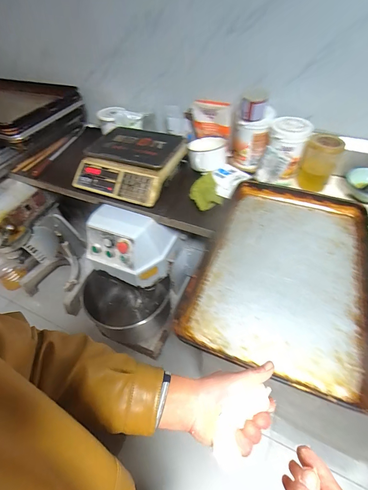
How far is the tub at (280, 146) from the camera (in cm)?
87.0
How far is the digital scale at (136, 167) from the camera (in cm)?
95.7
